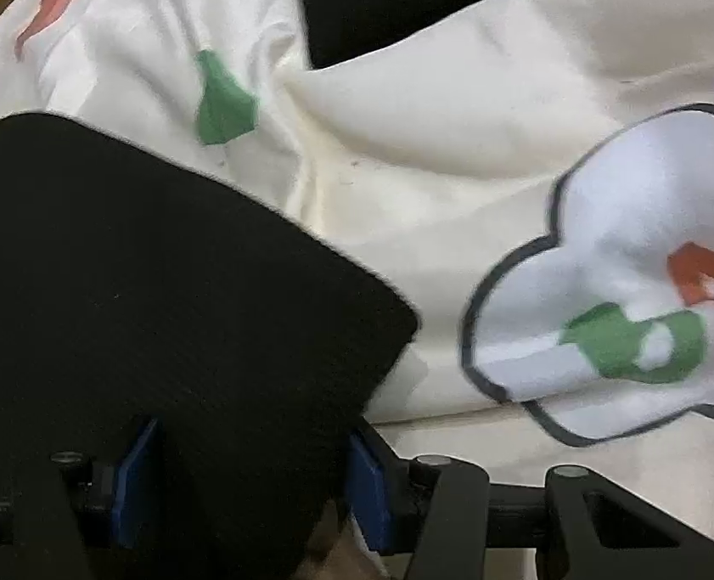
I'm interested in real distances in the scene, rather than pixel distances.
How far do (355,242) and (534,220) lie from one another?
6.0 cm

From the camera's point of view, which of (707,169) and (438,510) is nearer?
(438,510)

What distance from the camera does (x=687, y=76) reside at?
0.15 m

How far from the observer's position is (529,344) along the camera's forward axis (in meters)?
0.16

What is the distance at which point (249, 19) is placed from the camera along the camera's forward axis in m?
0.25

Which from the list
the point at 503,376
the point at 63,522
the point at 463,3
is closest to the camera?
the point at 63,522

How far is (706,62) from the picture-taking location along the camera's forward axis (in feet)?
0.50

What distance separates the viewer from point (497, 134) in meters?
0.18

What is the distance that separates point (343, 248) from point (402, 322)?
0.208ft

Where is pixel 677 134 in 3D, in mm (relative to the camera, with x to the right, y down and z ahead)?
(87, -40, 150)

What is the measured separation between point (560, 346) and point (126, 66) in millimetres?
249

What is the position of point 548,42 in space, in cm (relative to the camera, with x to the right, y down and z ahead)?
(6.1, -7.5, 17.7)

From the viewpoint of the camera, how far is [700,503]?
0.13m

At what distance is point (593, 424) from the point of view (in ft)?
0.49

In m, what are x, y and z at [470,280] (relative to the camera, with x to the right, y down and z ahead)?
(0.032, -0.003, 0.174)

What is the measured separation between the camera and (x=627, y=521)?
0.08 m

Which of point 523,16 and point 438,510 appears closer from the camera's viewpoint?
point 438,510

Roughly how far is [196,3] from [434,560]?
0.870ft

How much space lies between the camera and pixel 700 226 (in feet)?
0.48

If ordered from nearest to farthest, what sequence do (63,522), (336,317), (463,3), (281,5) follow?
(63,522), (336,317), (463,3), (281,5)

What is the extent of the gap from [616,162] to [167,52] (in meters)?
0.21

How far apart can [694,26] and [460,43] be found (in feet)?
0.25
